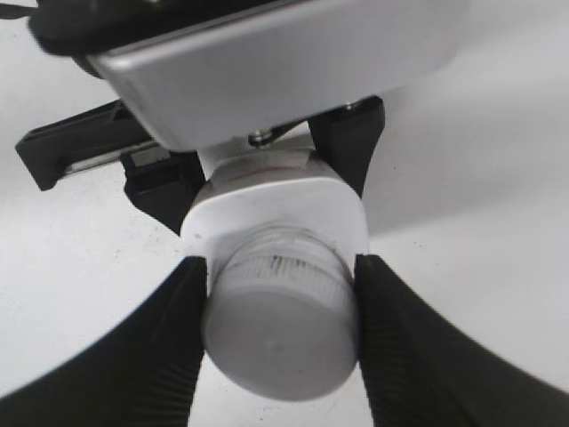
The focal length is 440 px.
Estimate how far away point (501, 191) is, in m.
0.218
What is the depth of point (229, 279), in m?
0.100
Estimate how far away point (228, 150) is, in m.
0.216
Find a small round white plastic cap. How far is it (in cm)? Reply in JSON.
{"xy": [281, 316], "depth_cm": 9.7}
